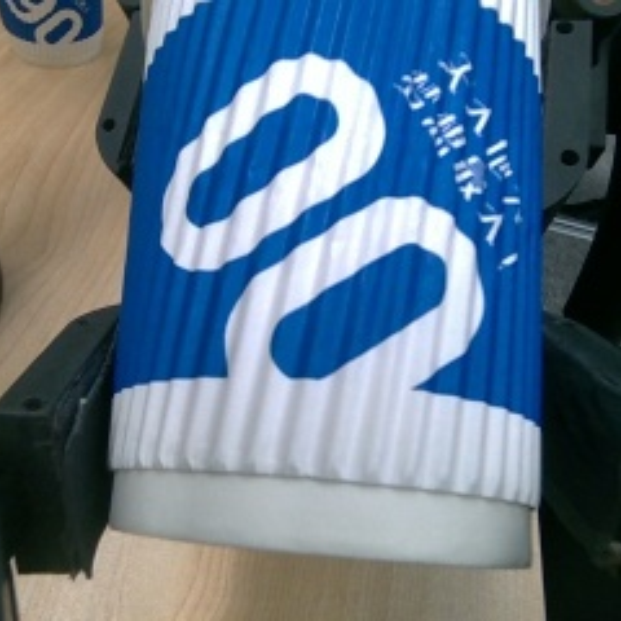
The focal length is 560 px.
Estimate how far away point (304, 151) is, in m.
0.063
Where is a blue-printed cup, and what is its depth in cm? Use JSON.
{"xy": [324, 433], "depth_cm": 5.8}
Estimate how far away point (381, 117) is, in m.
0.064
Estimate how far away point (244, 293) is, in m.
0.065
